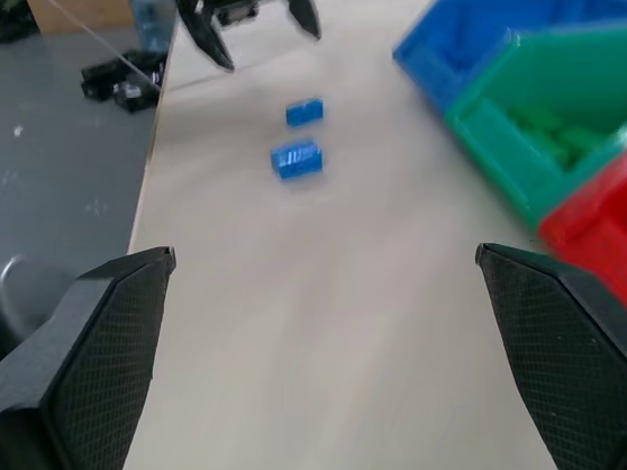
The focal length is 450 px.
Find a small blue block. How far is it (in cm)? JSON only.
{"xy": [297, 159], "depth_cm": 29.9}
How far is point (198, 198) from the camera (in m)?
0.296
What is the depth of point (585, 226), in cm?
20.1
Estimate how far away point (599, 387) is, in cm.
6.3
